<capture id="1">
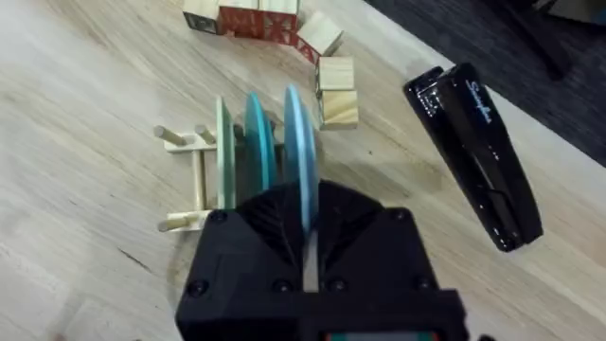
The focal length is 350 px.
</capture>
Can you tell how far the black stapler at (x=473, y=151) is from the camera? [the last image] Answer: 29.9 centimeters
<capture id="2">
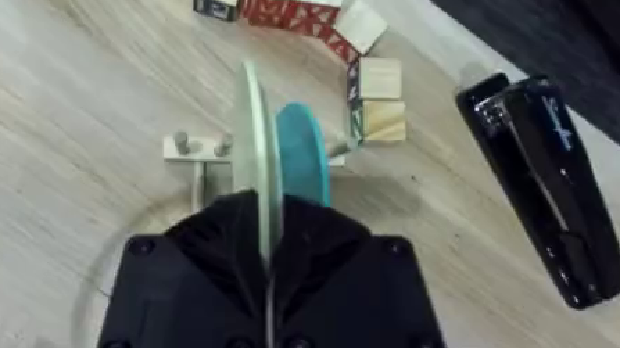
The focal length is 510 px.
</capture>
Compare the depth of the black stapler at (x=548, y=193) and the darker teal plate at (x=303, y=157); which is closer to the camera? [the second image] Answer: the darker teal plate
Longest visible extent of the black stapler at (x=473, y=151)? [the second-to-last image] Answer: 17.4 centimeters
